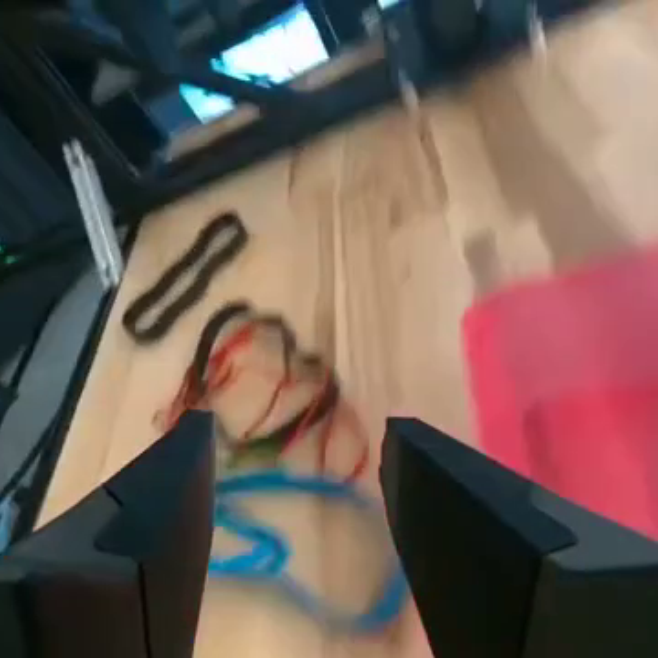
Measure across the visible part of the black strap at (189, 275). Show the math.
True size ≈ 14.0 cm
Endpoints: (131, 336), (240, 222)
Size in the image = √((240 - 131)² + (336 - 222)²) = 158 px
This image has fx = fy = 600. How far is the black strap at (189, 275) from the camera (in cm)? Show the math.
Depth = focal length · true size / size in the image = 600 · 14.0 / 158 = 53.2 cm
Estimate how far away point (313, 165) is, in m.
0.55
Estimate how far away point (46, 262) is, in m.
0.73
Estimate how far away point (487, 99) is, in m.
0.47
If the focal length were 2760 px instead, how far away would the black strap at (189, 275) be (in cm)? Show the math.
Depth = focal length · true size / size in the image = 2760 · 14.0 / 158 = 244.6 cm
